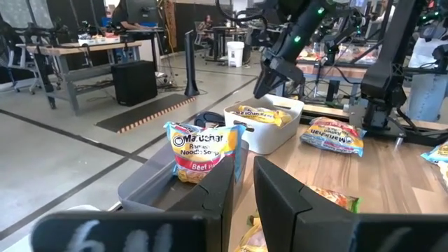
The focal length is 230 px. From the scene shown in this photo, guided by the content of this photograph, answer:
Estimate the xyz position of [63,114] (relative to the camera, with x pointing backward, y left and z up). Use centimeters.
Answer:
(-310.2, 224.0, 19.6)

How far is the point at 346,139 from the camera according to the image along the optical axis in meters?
0.514

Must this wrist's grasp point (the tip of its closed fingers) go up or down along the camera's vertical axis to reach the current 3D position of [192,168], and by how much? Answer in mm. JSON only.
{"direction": "down", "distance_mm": 53}

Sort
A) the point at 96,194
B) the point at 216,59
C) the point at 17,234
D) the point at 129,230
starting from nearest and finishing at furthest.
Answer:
the point at 129,230 → the point at 17,234 → the point at 96,194 → the point at 216,59

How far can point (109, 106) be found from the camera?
337.0 centimetres

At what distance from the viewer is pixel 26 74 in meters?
3.926

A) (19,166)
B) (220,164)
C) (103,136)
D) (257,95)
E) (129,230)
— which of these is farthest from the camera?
(103,136)

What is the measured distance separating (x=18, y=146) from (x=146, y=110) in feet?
4.714

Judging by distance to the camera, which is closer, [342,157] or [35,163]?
[342,157]

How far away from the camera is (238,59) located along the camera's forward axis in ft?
18.881

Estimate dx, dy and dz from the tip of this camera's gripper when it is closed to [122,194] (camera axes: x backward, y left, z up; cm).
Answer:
(-22.2, 16.1, -8.0)

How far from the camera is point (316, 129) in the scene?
55.1 centimetres

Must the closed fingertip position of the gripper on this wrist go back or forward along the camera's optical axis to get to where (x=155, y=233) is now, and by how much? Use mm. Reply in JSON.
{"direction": "back", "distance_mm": 74}

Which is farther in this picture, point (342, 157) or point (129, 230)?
point (342, 157)

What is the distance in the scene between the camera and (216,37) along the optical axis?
18.683 feet

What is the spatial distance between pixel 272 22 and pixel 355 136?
0.322m

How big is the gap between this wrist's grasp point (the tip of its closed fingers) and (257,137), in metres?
0.391

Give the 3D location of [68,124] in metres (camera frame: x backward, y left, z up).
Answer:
(-2.768, 1.929, 0.037)

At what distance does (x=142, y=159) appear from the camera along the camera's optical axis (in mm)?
2076

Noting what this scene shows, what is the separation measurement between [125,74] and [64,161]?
1.559 metres

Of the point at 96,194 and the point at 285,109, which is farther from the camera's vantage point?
the point at 96,194

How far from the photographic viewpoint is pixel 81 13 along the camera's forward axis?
364.4 cm

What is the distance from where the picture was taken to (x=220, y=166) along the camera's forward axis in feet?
0.300

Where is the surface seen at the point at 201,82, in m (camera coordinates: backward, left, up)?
(-4.669, 0.484, 0.939)

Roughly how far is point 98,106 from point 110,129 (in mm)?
961

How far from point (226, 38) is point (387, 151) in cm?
596.9

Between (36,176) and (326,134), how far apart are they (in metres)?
2.267
